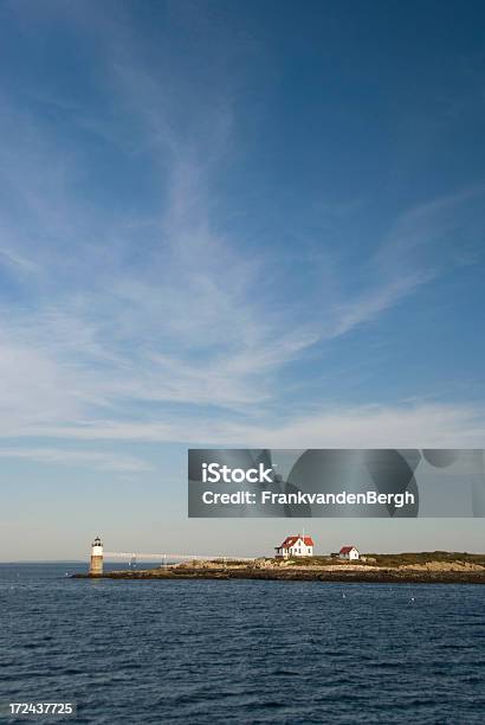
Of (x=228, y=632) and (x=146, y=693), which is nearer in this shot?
(x=146, y=693)

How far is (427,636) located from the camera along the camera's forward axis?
61.3 meters

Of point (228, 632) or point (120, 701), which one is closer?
point (120, 701)

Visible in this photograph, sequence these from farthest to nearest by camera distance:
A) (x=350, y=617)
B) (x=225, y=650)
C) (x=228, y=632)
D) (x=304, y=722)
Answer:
(x=350, y=617) > (x=228, y=632) > (x=225, y=650) > (x=304, y=722)

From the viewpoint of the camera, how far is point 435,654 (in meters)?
51.4

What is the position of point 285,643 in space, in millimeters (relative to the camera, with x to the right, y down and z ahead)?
(3738, 24321, 55969)

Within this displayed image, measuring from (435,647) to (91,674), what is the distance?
2945 centimetres

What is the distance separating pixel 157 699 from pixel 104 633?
28.9 metres

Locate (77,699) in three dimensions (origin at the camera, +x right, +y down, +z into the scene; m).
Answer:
(-9.08, 18.53, 35.59)

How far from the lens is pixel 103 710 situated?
1307 inches

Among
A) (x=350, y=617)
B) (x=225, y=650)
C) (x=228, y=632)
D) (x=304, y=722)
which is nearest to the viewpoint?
(x=304, y=722)

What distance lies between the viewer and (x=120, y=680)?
40.3 meters

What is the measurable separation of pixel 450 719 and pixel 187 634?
1329 inches

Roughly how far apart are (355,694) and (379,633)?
28035mm

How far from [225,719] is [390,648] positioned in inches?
1041

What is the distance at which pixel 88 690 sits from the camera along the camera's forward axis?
3778cm

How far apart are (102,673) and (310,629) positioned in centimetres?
2899

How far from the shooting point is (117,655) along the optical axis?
4922 cm

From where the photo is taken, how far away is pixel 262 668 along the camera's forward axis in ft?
146

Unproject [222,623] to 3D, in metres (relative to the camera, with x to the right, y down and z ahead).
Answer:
(-2.10, 28.06, 69.56)

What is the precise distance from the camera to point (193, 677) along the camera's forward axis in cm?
4181

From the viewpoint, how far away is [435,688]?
39.3m

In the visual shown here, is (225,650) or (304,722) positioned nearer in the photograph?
(304,722)
